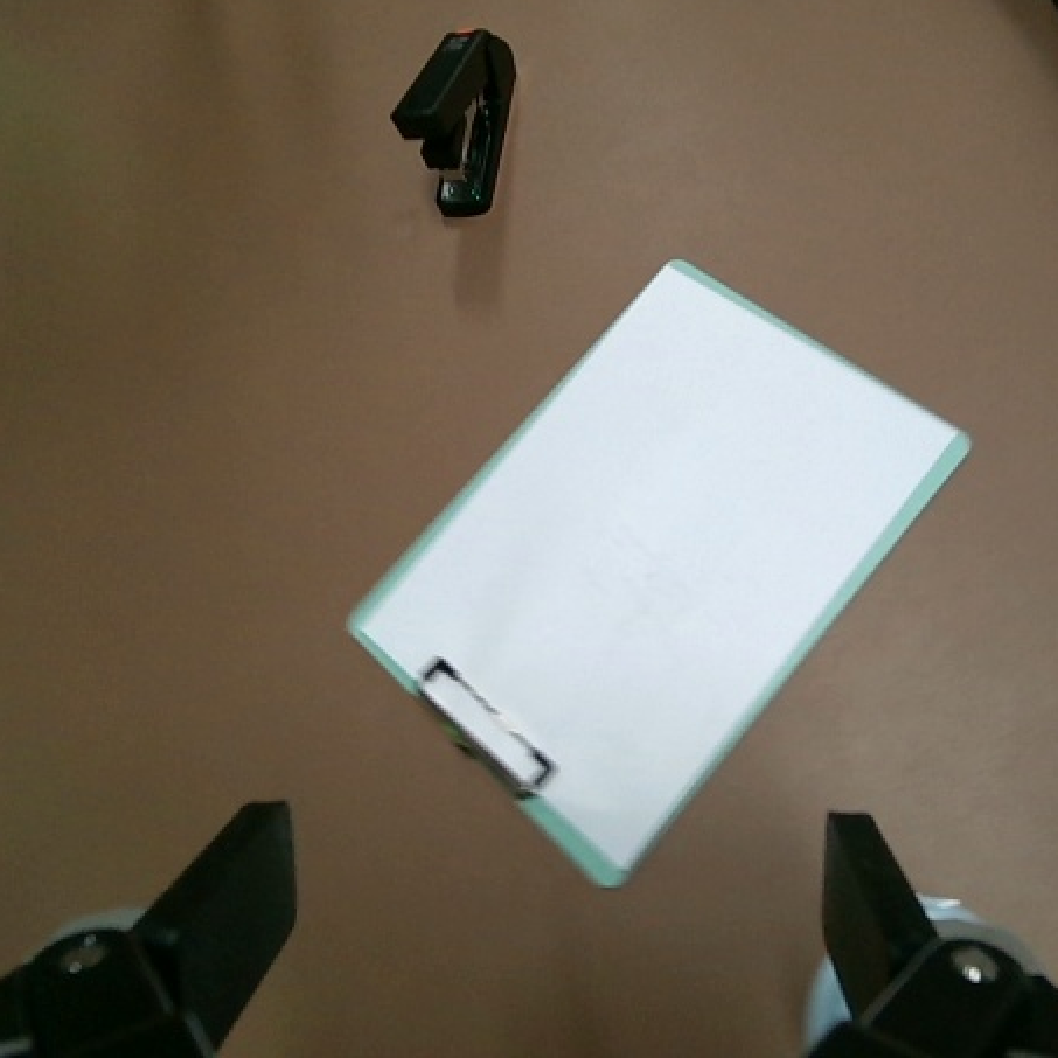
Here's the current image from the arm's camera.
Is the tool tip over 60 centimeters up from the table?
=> no
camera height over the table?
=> ~48.5 centimeters
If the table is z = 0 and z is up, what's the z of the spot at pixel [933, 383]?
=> ~0.0 centimeters
